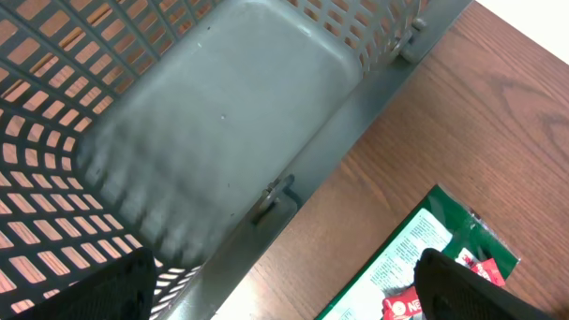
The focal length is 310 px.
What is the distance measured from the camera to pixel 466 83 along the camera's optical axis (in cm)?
45.1

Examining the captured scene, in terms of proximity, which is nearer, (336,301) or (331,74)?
(336,301)

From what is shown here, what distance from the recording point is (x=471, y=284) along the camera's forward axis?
0.070m

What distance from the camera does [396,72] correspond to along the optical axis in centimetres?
19.5

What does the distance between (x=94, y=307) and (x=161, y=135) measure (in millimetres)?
368

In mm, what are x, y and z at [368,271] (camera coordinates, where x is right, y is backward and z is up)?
(106, -384, -141)

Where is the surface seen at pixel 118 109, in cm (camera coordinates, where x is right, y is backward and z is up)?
(-22.5, -40.9, 6.8)

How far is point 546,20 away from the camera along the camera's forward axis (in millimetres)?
434

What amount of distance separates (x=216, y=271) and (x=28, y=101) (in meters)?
0.296

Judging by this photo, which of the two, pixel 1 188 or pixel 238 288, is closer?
pixel 1 188

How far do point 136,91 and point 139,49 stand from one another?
0.197 ft

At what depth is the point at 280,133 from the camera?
411 mm

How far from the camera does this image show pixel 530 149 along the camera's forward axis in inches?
16.87

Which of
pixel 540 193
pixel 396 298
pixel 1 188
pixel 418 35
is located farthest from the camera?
pixel 540 193

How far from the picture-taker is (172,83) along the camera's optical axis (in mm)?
423

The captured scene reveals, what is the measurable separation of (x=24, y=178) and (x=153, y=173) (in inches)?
5.11

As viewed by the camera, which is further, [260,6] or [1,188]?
[260,6]

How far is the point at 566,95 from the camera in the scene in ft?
1.462

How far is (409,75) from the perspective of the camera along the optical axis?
0.639 ft

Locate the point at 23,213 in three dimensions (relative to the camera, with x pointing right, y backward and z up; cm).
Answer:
(-22.9, -26.4, -4.7)

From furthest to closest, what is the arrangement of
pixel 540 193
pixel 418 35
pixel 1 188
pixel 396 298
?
1. pixel 540 193
2. pixel 396 298
3. pixel 1 188
4. pixel 418 35

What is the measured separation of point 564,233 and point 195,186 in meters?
0.492

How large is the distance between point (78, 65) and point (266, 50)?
234 mm
